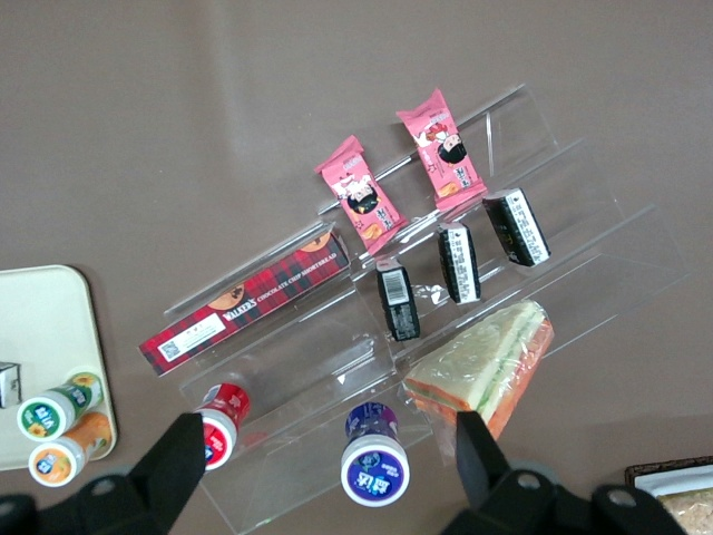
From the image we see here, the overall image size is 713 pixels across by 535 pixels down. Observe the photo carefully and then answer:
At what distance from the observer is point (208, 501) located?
59.6 cm

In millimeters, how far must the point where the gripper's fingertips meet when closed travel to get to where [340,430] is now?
447

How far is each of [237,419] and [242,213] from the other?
247 millimetres

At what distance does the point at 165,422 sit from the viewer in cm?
58.0

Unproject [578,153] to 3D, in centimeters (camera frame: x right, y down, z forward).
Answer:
(27.2, -14.4, 53.3)

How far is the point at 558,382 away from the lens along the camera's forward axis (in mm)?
575

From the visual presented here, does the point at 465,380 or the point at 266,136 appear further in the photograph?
the point at 266,136

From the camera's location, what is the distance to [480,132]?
0.529 metres

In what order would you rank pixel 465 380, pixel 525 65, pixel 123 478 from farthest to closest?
1. pixel 525 65
2. pixel 465 380
3. pixel 123 478

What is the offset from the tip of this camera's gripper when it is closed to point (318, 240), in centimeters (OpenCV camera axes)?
(-3.4, -8.2, 28.1)

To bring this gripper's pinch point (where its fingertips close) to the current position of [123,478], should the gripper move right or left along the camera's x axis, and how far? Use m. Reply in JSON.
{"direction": "left", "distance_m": 0.046}

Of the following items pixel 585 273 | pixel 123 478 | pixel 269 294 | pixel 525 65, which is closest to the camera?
pixel 123 478

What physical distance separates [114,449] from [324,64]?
1.908 feet

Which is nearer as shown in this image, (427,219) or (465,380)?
(465,380)

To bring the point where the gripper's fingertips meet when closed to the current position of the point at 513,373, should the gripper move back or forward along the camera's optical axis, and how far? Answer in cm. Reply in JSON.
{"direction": "forward", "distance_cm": 18.9}

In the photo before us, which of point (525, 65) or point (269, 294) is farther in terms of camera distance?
point (525, 65)

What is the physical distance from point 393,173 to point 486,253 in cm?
15.6

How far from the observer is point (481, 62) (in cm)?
51.8

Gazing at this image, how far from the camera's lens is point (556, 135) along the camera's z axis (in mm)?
530

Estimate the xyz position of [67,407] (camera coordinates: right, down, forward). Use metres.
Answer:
(-0.342, 0.162, 0.495)

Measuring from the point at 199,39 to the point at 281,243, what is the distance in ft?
0.866

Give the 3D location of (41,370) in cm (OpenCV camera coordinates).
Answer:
(-42.7, 13.7, 56.8)

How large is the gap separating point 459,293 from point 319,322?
0.206m

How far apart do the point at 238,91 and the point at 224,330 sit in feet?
0.952

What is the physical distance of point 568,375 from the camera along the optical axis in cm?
57.4

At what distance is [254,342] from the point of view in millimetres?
551

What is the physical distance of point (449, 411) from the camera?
1.088 feet
